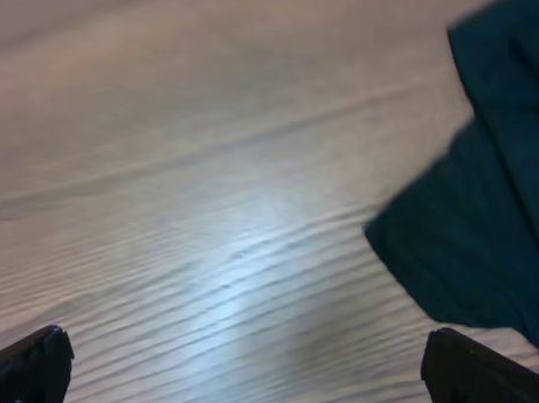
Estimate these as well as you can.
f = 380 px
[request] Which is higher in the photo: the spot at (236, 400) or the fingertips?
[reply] the fingertips
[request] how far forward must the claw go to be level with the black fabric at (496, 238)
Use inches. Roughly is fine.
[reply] 7
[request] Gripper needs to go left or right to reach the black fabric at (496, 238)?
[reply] right
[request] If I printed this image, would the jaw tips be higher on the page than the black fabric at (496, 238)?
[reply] no
